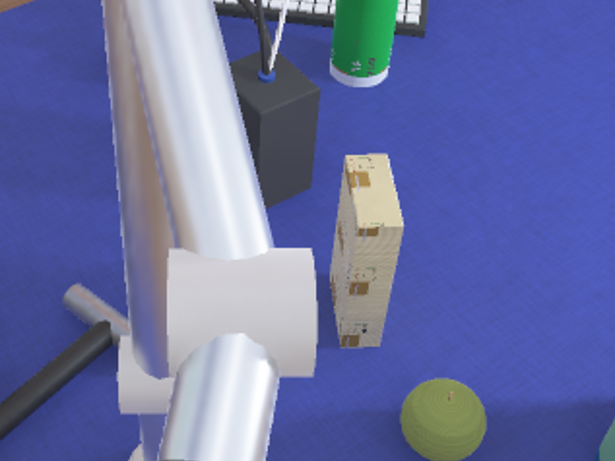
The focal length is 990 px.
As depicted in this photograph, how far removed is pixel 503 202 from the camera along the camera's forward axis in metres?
1.063

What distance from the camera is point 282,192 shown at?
1.031 m

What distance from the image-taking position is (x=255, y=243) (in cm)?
40.6

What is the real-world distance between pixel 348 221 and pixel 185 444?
49.5 centimetres

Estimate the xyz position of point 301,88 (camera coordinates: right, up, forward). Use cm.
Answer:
(-0.6, 13.7, 95.5)

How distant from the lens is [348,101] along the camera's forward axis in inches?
45.67

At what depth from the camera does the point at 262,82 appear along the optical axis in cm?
95.8

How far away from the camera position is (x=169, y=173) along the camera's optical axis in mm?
415

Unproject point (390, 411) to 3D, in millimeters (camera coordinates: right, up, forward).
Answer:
(73, -159, 878)

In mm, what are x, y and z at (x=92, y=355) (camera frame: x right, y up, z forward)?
(-193, -113, 874)

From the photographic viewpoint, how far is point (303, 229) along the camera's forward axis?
1.019 m

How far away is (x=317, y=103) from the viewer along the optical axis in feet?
3.182

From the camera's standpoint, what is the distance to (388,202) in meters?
0.819

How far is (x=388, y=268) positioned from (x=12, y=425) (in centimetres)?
34.7
